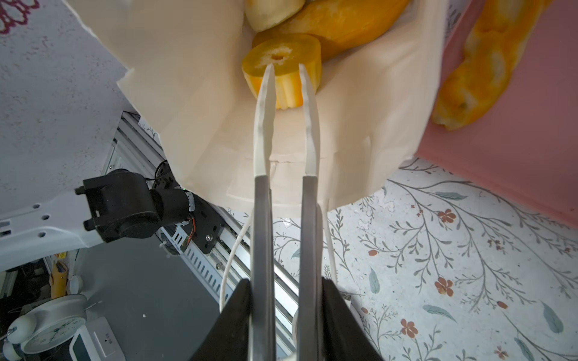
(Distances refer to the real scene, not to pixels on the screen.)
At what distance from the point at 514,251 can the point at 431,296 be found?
0.299 ft

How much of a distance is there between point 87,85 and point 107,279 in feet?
1.43

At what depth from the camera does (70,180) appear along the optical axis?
1.652 ft

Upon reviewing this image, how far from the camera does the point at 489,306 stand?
0.689 ft

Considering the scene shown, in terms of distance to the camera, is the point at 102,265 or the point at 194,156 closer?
the point at 194,156

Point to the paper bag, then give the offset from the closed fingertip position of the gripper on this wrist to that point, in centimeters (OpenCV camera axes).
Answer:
(193, 93), offset (-7.5, -11.3, 6.9)

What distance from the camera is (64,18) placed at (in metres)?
0.37

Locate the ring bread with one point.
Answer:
(300,47)

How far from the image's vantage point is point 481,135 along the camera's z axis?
216 mm

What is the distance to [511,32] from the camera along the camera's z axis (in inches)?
7.48

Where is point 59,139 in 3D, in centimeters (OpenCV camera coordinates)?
(-50.9, -7.6, 44.8)

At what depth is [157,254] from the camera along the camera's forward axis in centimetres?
43.3

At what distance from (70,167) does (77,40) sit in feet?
0.91

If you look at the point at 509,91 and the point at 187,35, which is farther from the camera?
the point at 509,91

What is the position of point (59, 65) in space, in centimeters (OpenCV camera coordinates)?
(-44.5, -20.2, 39.2)

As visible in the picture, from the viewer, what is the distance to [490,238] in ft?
0.70

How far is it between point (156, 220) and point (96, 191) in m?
0.08

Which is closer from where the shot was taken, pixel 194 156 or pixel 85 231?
pixel 194 156

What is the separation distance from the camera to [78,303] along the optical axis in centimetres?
50.4
